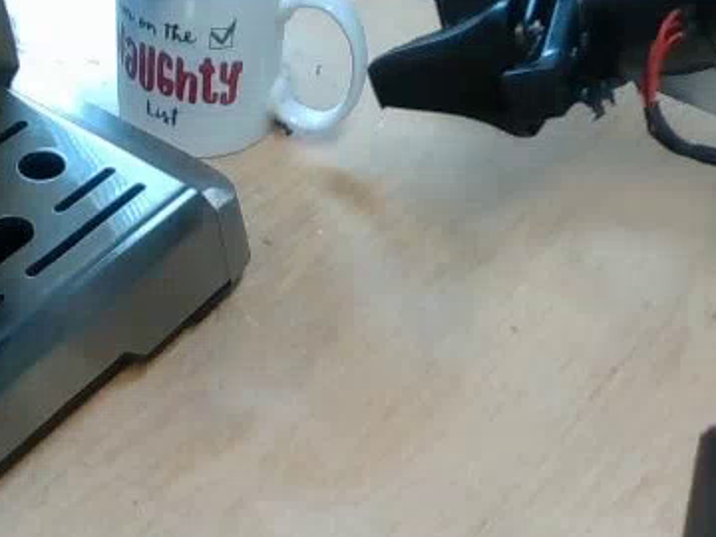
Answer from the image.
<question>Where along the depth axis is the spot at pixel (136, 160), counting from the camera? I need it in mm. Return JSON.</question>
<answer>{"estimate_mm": 488}</answer>
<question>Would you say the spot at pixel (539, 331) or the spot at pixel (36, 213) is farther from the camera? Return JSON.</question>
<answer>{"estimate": "spot at pixel (539, 331)"}</answer>
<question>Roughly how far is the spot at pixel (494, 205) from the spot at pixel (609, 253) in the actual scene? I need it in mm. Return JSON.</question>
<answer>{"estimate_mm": 58}</answer>
